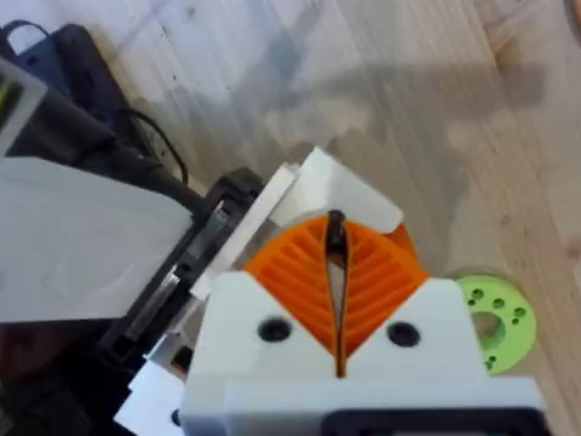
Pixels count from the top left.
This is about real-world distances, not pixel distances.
Measured point to point, the point at (x=448, y=144) and the point at (x=226, y=113) are 18.7 cm apart.
Checking the point at (x=473, y=271) against the point at (x=277, y=218), the one with less depth is the point at (x=277, y=218).
The point at (x=269, y=231) and the point at (x=473, y=271) sit about 24.1 cm from each other.
The distance between the lens and the point at (x=531, y=374) is 38.9 cm.
The 3D distance between the point at (x=277, y=218) and the point at (x=531, y=374) comes to 32.6 cm.
Looking at the point at (x=269, y=231) and the point at (x=410, y=127), what sits nearer the lens is the point at (x=269, y=231).
